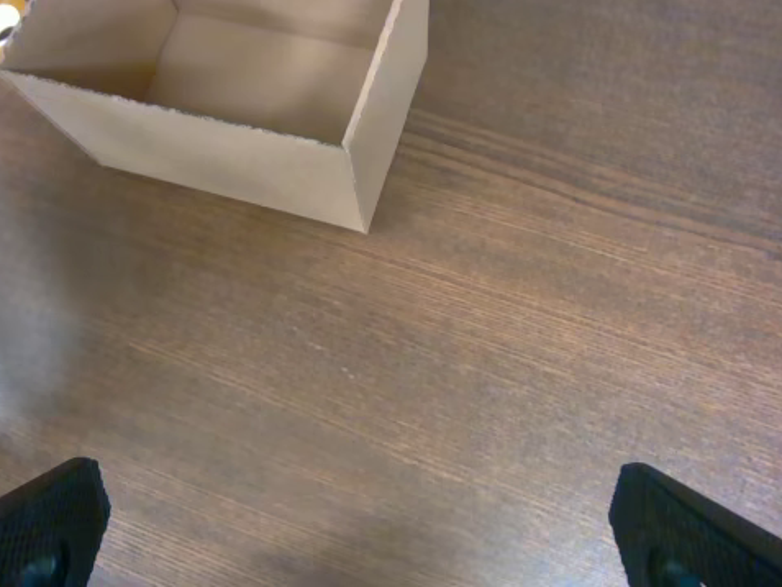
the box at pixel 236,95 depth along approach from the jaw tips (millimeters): 319
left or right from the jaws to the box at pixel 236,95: left
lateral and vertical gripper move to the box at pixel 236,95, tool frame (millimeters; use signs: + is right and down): (-88, -41)
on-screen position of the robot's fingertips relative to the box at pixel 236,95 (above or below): below
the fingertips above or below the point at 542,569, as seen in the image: above
